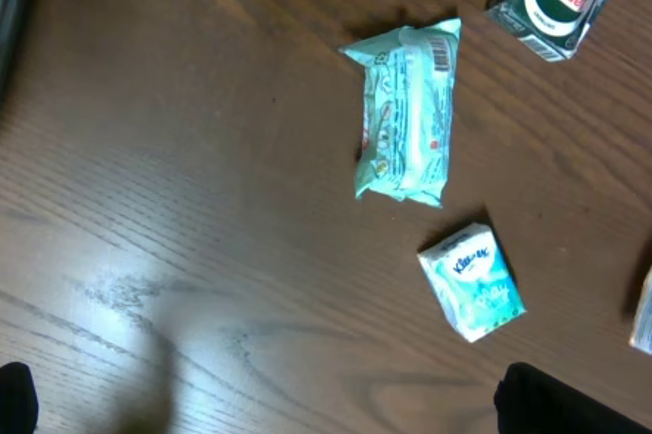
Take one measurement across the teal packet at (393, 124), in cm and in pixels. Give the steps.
True span ~ 10.9 cm
Endpoints: (387, 195), (402, 26)
Span in the image = sqrt((402 - 387)**2 + (195 - 26)**2) = 170 px
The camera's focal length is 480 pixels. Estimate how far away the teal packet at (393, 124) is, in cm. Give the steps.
Depth = focal length * true span / span in the image = 480 * 10.9 / 170 = 30.8 cm
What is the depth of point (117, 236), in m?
0.346
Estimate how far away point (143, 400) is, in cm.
37.7
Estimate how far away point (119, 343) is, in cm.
36.5
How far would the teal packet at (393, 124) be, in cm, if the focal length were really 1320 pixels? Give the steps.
Depth = focal length * true span / span in the image = 1320 * 10.9 / 170 = 84.6 cm
